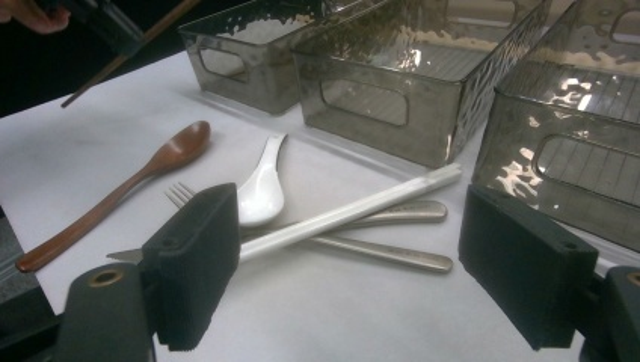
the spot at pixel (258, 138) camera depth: 32.8 centimetres
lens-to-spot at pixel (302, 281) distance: 20.0 centimetres
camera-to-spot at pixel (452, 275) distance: 19.3 centimetres
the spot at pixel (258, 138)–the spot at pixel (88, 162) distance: 17.3 centimetres
